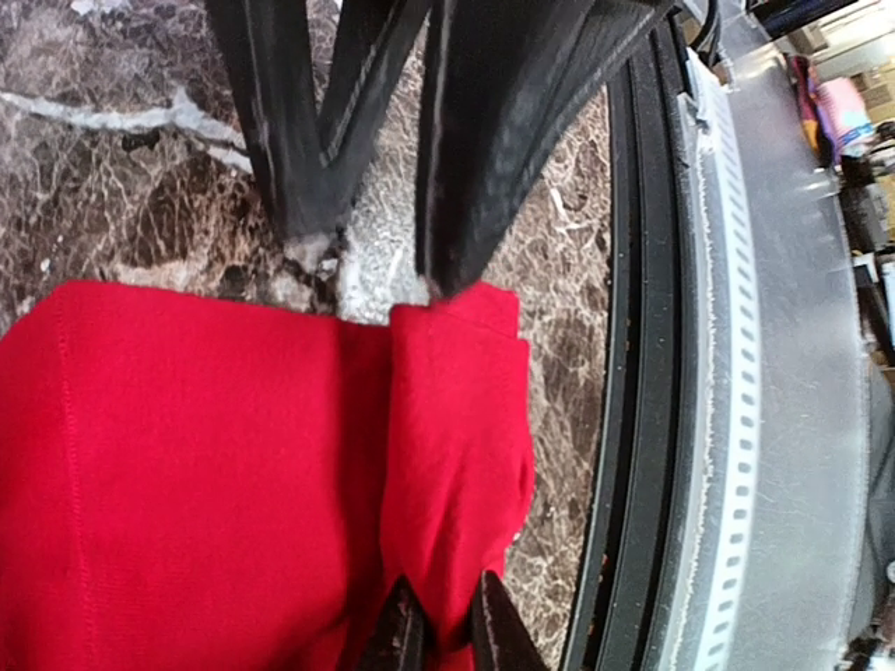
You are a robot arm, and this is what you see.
- What's the z-distance of the bundled bright red fabric sock at (228, 474) from the camera (cm)? Return JSON.
- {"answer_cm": 8.0}
- Is the bundled bright red fabric sock at (228, 474) to the gripper's left or to its right? Return JSON.
- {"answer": "left"}
- In the wrist camera, up or down from the end effector centerline, how far is the bundled bright red fabric sock at (228, 474) (cm)? Return JSON. Count down as positive.
- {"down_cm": -2.9}
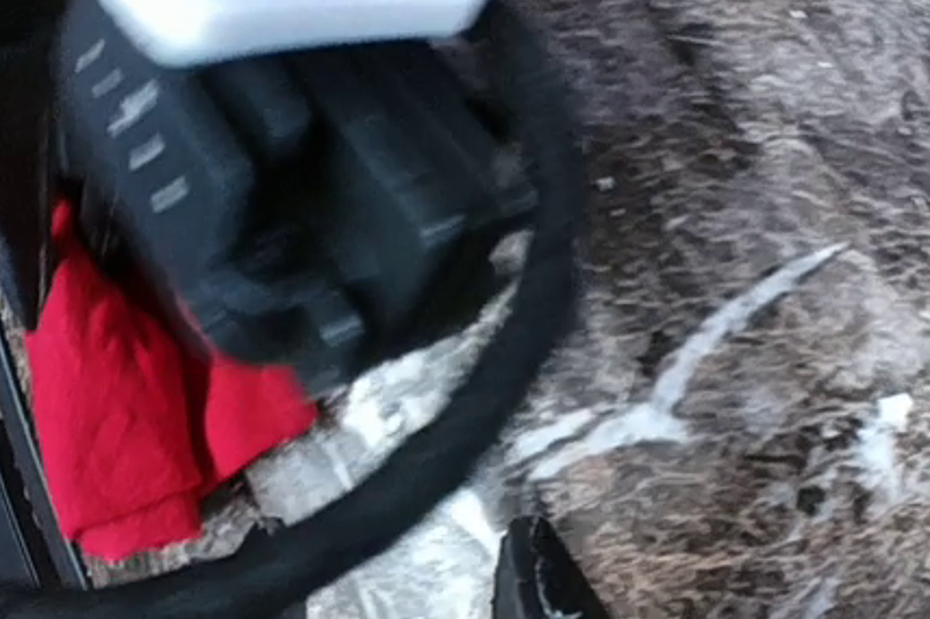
- What's the z-distance of the bundled bright red fabric sock at (144, 424) from the camera (cm)? Return JSON.
- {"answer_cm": 14.0}
- Is the bundled bright red fabric sock at (144, 424) to the gripper's left or to its right? Return JSON.
- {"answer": "left"}
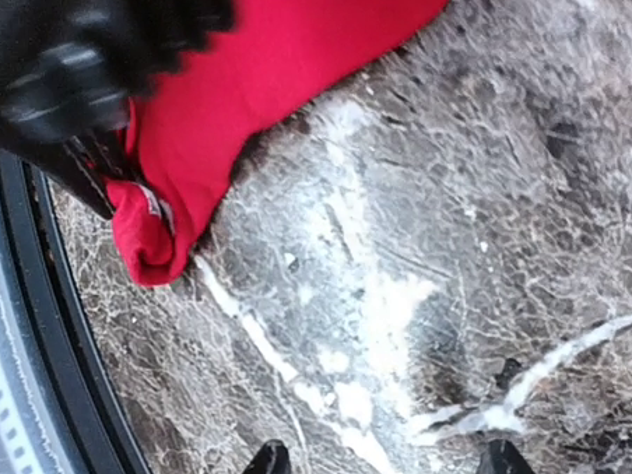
- What's the z-distance of the bundled bright red fabric sock at (316, 18) from the camera (cm)? Return JSON.
- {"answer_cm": 11.4}
- Is the bundled bright red fabric sock at (316, 18) to the gripper's left or to its right? Return JSON.
- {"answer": "left"}
